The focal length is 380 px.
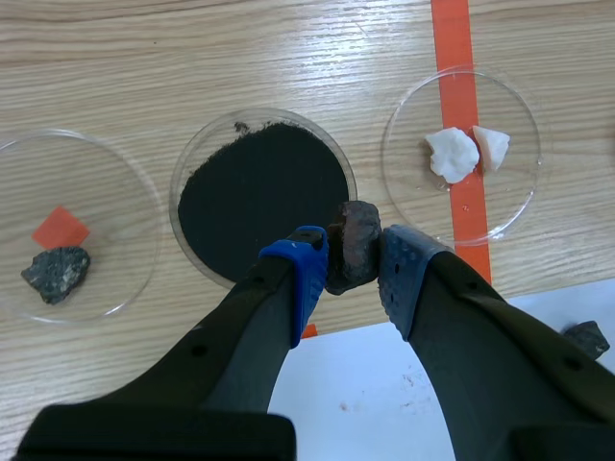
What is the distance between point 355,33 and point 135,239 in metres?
0.149

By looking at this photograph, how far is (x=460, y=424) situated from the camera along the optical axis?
0.346ft

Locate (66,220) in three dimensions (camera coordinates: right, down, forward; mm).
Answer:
(-116, -8, 178)

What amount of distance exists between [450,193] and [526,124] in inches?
2.27

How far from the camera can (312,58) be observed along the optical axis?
18.5 cm

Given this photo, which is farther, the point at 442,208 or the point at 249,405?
the point at 442,208

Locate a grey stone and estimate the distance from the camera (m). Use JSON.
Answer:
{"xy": [57, 272], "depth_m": 0.162}

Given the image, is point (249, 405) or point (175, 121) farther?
point (175, 121)

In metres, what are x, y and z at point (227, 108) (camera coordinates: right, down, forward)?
(-0.040, -0.063, 0.182)

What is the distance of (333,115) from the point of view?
18.9cm

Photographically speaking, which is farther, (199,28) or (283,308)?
(199,28)

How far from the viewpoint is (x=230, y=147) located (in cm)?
18.4

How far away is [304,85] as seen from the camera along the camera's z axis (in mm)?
186

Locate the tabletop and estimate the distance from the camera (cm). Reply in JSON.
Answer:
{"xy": [289, 58], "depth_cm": 18.4}

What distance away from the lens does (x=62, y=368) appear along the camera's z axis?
18.5 centimetres

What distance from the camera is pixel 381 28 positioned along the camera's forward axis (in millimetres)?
188

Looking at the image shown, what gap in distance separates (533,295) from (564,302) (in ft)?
0.070

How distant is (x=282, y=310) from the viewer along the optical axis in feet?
0.380

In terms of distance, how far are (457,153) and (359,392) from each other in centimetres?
13.7
